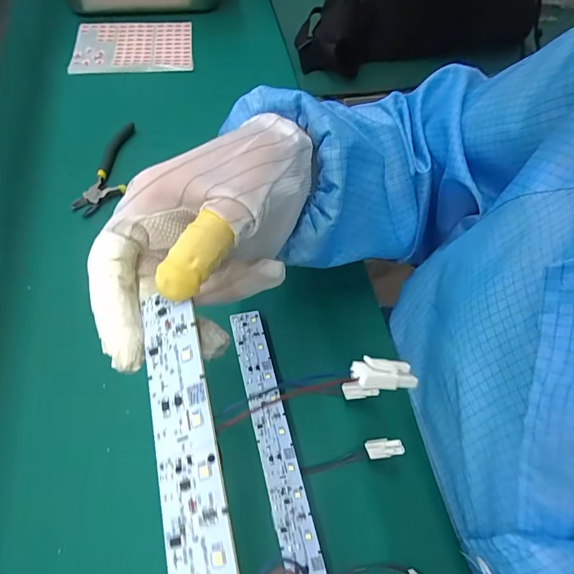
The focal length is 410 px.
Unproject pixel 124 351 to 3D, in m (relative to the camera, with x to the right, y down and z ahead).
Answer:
(-0.064, 0.025, 0.155)

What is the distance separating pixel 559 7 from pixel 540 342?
0.631 meters

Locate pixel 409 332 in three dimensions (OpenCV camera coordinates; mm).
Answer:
(95, 36, 336)

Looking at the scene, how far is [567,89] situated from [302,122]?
0.151m

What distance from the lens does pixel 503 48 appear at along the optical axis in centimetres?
54.4

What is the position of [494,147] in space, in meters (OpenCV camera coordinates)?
(0.140, -0.096, 0.292)

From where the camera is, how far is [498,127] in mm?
287

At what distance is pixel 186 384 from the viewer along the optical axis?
147 mm

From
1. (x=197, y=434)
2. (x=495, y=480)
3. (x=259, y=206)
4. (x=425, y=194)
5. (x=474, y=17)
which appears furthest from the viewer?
(x=474, y=17)

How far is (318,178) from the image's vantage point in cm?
23.2

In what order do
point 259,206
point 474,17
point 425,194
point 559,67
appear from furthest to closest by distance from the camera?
point 474,17 → point 425,194 → point 559,67 → point 259,206

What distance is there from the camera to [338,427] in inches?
12.19

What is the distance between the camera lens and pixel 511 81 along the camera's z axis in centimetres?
28.7

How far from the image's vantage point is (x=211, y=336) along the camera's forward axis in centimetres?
17.1

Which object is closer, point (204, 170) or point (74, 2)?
point (204, 170)

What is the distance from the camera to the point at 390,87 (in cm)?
49.8

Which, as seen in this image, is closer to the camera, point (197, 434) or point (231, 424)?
point (197, 434)

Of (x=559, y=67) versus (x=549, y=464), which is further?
(x=559, y=67)

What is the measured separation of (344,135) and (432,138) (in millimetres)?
147

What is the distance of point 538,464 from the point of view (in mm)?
182

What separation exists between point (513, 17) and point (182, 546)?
0.626m

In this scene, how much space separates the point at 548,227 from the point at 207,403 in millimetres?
186

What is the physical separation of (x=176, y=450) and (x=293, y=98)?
0.187 m
